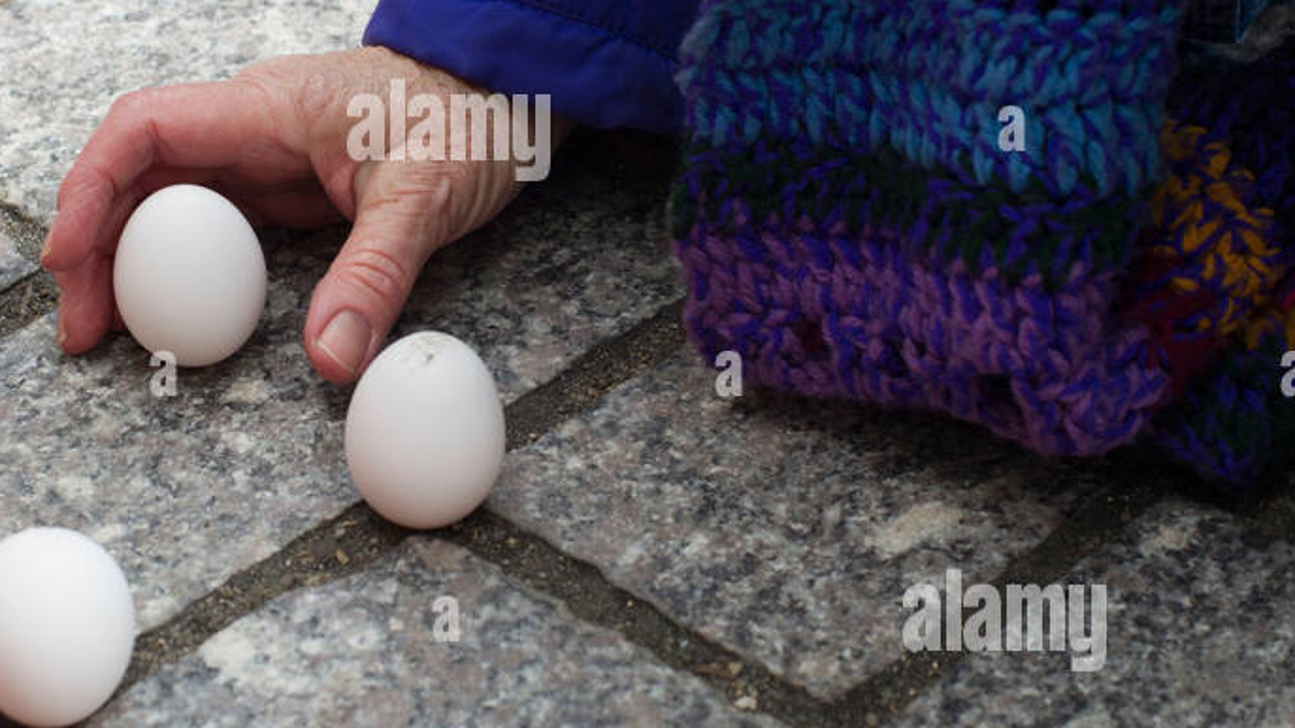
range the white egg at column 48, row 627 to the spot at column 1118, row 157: 33.8 centimetres
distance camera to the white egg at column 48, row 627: 106.5 centimetres
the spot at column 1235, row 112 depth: 119.8 centimetres
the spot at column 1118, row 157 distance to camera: 111.5 centimetres
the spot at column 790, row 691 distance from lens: 109.8 centimetres
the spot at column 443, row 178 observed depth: 122.9 centimetres
